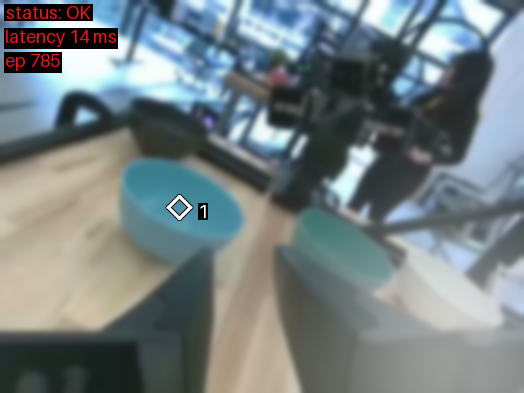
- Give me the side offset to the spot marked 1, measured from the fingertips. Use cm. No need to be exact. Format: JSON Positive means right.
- {"right_cm": -5}
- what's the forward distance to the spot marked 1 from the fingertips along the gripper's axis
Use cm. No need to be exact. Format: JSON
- {"result_cm": 34}
